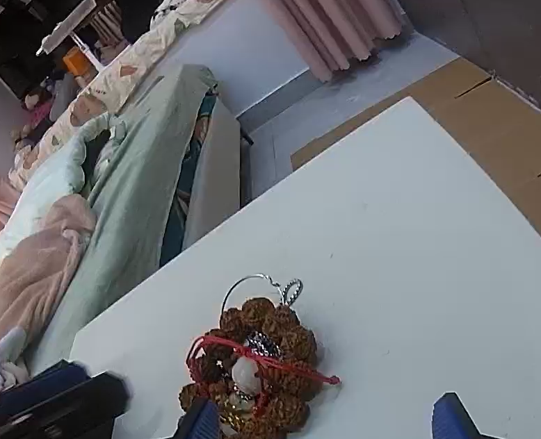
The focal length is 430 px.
Between point (148,174) and point (76,69), the lens is nearest to point (148,174).
The distance from the camera to point (97,299) comes out to 56 cm.
A straight line from point (76,69) to point (210,378) would be 199 cm long.
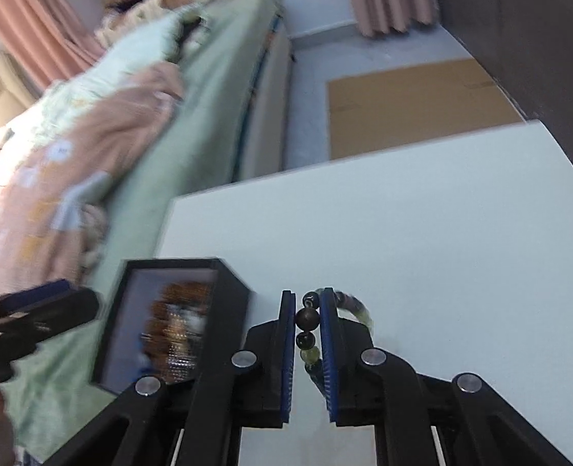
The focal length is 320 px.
Between point (433,168) and point (73,15), the lens is nearest to point (433,168).
The distance from the camera to point (138,21) comes out to 138 cm.
A straight line from point (433,168) to point (353,94) would be 102 cm long.
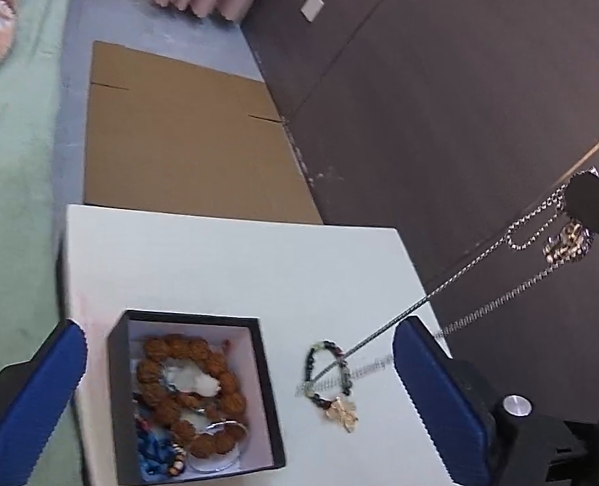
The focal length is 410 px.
Between point (76,73) and point (174,376), the lens is nearest to point (174,376).
The distance from the camera to point (145,47) comes out to 127 cm.
A straight line from point (174,376) to point (131,49) would be 130 cm long.
